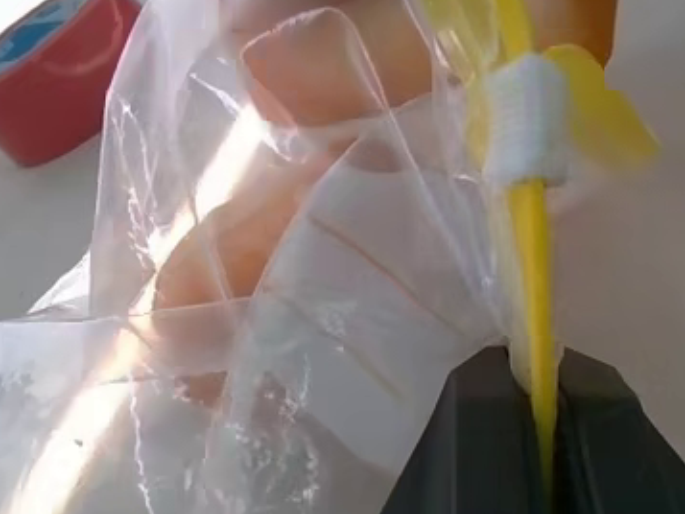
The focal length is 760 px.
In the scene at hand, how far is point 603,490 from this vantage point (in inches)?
2.48

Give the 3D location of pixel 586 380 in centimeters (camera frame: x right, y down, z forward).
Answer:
(2.5, 1.3, 7.5)

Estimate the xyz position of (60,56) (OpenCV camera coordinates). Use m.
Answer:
(-0.162, -0.116, 0.476)

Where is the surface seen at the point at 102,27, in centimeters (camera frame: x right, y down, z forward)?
(-14.1, -13.6, 48.5)

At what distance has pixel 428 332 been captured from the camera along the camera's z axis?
112 millimetres

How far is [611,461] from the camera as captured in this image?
0.066m

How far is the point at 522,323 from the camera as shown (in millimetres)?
77

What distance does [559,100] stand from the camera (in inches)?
3.29

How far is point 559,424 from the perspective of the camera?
0.072 metres

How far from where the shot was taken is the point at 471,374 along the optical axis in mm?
77

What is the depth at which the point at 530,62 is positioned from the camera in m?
0.085

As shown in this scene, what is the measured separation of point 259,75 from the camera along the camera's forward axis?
0.486 feet
